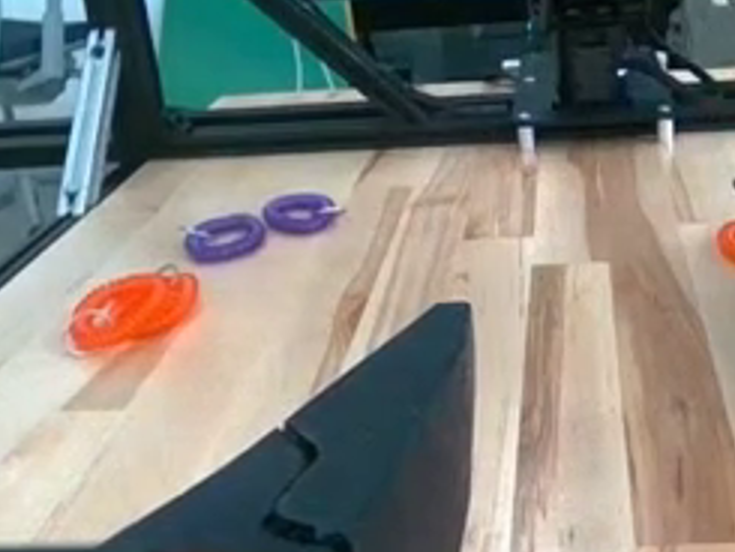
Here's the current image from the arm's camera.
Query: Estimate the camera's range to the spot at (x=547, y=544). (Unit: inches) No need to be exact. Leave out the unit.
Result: 14
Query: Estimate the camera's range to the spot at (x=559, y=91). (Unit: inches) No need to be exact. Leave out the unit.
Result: 30
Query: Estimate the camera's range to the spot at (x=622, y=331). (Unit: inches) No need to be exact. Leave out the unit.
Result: 19
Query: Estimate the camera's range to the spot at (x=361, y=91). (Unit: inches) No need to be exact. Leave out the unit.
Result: 31
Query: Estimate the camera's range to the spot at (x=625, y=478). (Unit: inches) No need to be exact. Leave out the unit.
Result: 15
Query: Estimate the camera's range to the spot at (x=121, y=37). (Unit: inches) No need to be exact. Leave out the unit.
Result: 31
